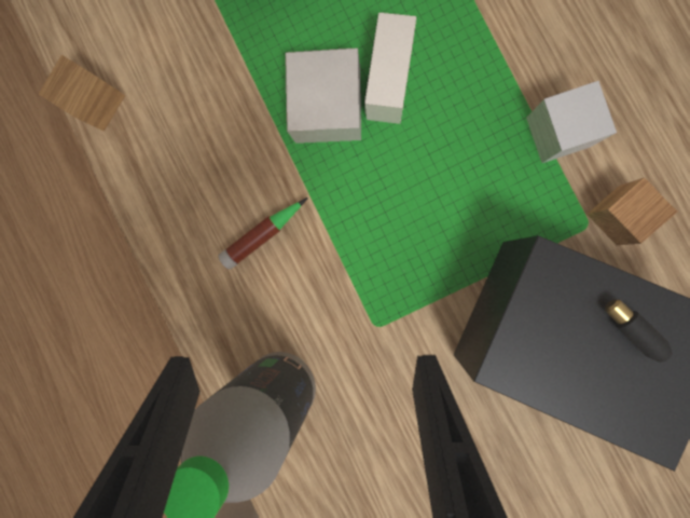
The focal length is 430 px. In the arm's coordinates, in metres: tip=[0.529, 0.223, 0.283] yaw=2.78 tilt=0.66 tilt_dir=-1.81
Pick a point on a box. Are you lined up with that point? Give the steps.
Box: at (580, 349)
Where the gripper would land if lowered straight down: (358, 297)
Error right in the image ≈ 0.155 m
Error up in the image ≈ -0.028 m
Image right, in the arm's axes = (cos(yaw), sin(yaw)) = (cos(2.78), sin(2.78)) = (-0.935, 0.354)
Image up, in the arm's axes = (-sin(yaw), cos(yaw)) = (-0.354, -0.935)
Move = error right * image right + error up * image up = 0.155 * (-0.935, 0.354) + (-0.028) * (-0.354, -0.935) = (-0.135, 0.081) m
Target = tip + move = (0.529, 0.223) + (-0.135, 0.081) = (0.394, 0.304) m
Distance to move = sqrt((-0.135)^2 + 0.081^2) = 0.157 m
Lined up (within 0.02 m)? 0.157 >= 0.02, so no
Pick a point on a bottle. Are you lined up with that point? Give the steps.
Bottle: at (242, 436)
Where the gripper would land if lowered straight down: (358, 297)
Error right in the image ≈ -0.058 m
Error up in the image ≈ -0.067 m
Image right, in the arm's axes = (cos(yaw), sin(yaw)) = (cos(2.78), sin(2.78)) = (-0.935, 0.354)
Image up, in the arm's axes = (-sin(yaw), cos(yaw)) = (-0.354, -0.935)
Move = error right * image right + error up * image up = -0.058 * (-0.935, 0.354) + (-0.067) * (-0.354, -0.935) = (0.078, 0.042) m
Target = tip + move = (0.529, 0.223) + (0.078, 0.042) = (0.607, 0.265) m
Distance to move = sqrt(0.078^2 + 0.042^2) = 0.089 m
Lined up (within 0.02 m)? 0.089 >= 0.02, so no
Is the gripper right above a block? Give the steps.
Block: at (323, 95)
Where the gripper would land if lowered straight down: (358, 297)
Error right in the image ≈ -0.025 m
Error up in the image ≈ 0.170 m
Image right, in the arm's axes = (cos(yaw), sin(yaw)) = (cos(2.78), sin(2.78)) = (-0.935, 0.354)
Image up, in the arm's axes = (-sin(yaw), cos(yaw)) = (-0.354, -0.935)
Move = error right * image right + error up * image up = -0.025 * (-0.935, 0.354) + 0.170 * (-0.354, -0.935) = (-0.037, -0.168) m
Target = tip + move = (0.529, 0.223) + (-0.037, -0.168) = (0.492, 0.055) m
Distance to move = sqrt((-0.037)^2 + (-0.168)^2) = 0.172 m
Lined up (within 0.02 m)? 0.172 >= 0.02, so no
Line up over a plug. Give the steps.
Plug: at (639, 331)
Where the gripper would land if lowered straight down: (358, 297)
Error right in the image ≈ 0.184 m
Error up in the image ≈ -0.014 m
Image right, in the arm's axes = (cos(yaw), sin(yaw)) = (cos(2.78), sin(2.78)) = (-0.935, 0.354)
Image up, in the arm's axes = (-sin(yaw), cos(yaw)) = (-0.354, -0.935)
Move = error right * image right + error up * image up = 0.184 * (-0.935, 0.354) + (-0.014) * (-0.354, -0.935) = (-0.167, 0.078) m
Target = tip + move = (0.529, 0.223) + (-0.167, 0.078) = (0.362, 0.301) m
Distance to move = sqrt((-0.167)^2 + 0.078^2) = 0.184 m
Already lined up (within 0.02 m)? 0.184 >= 0.02, so no
